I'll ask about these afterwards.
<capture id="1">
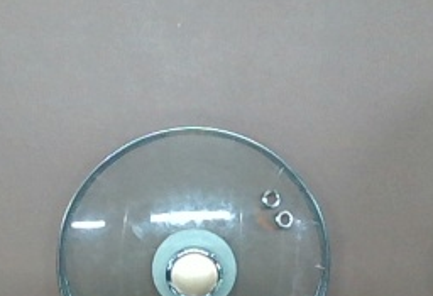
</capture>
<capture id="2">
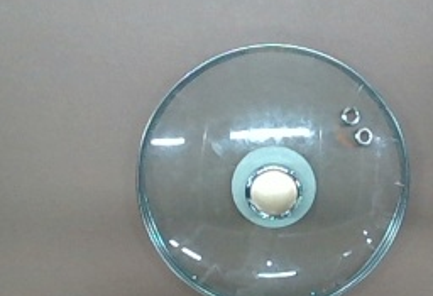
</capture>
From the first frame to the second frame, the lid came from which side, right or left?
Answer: Left.
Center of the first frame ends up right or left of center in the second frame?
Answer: Right.
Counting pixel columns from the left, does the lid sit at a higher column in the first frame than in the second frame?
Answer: No.
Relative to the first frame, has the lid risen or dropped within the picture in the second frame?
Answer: Risen.
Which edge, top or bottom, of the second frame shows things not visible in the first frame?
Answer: Bottom.
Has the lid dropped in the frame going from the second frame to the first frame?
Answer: Yes.
